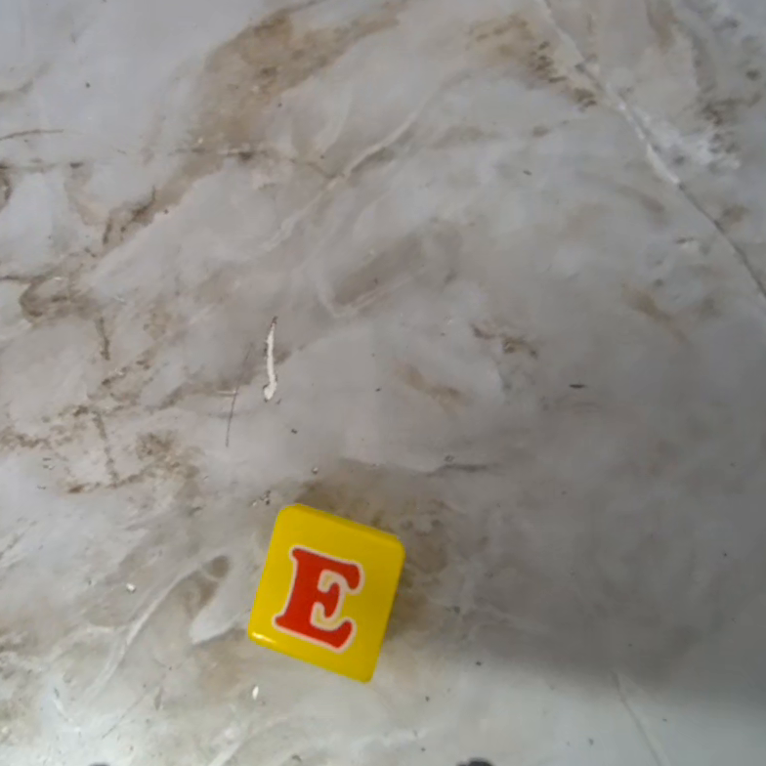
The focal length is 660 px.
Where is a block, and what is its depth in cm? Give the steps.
Pixel: (332, 562)
Opposite edges: (261, 574), (390, 610)
Size in pixels = sqrt((390 - 261)^2 + (610 - 574)^2) = 134 px
Actual size: about 2.8 cm
Depth = focal length * actual size / size in pixels = 660 * 2.8 / 134 = 13.8 cm
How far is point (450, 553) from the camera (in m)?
0.158
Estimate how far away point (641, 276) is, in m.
0.155
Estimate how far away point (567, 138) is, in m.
0.159
